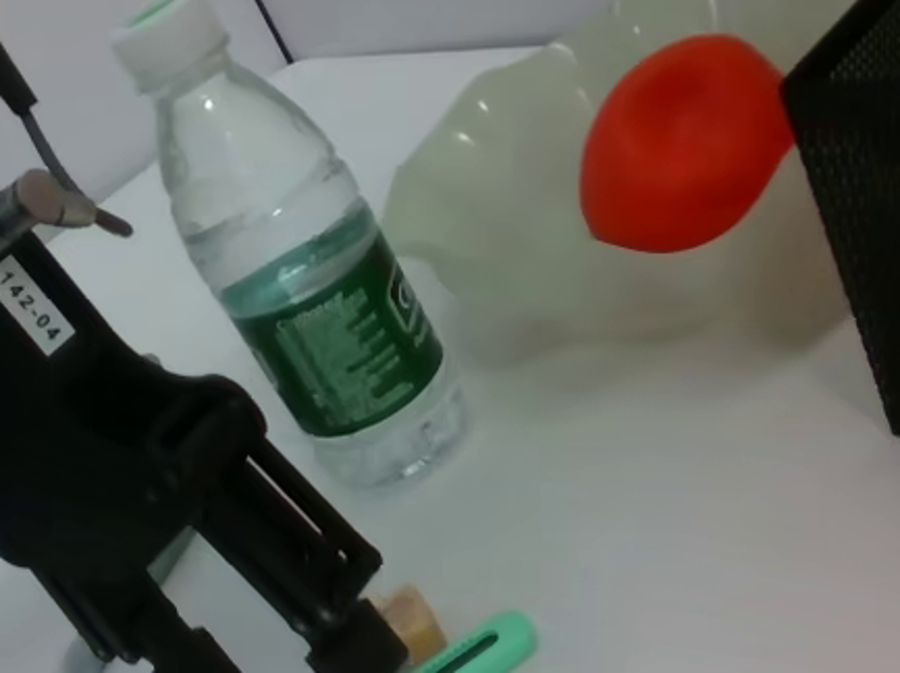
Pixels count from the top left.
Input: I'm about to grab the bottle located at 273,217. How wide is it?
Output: I'd estimate 0.06 m.
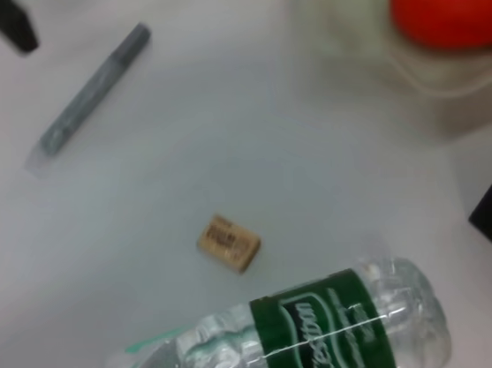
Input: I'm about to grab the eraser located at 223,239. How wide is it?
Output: I'd estimate 0.02 m.
